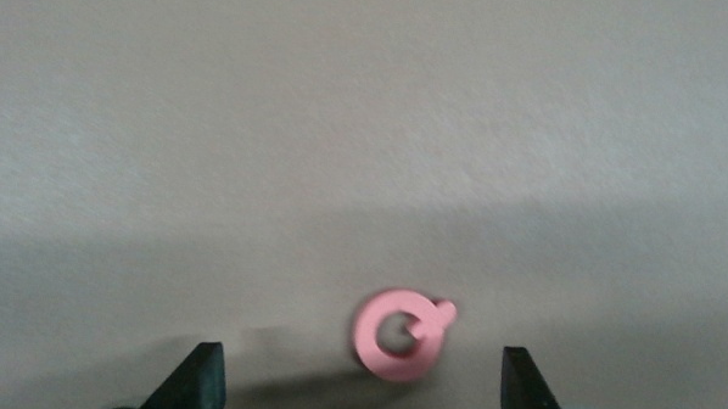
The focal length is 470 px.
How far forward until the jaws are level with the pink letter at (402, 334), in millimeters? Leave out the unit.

16

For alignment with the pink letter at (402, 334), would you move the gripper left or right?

right

